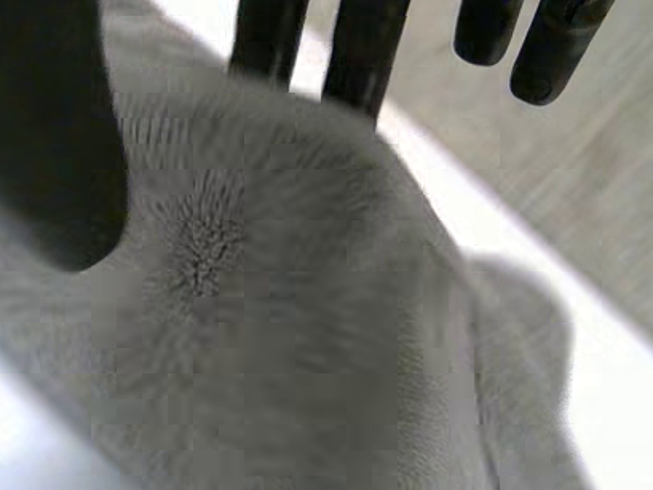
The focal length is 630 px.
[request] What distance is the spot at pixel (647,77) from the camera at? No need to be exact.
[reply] 63 cm
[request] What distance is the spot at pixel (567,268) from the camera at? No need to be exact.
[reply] 66 cm
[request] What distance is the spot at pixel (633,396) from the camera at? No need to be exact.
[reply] 51 cm
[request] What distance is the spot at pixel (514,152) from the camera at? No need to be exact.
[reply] 72 cm
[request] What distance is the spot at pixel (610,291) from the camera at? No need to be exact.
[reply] 65 cm
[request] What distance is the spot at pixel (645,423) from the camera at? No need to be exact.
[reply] 49 cm
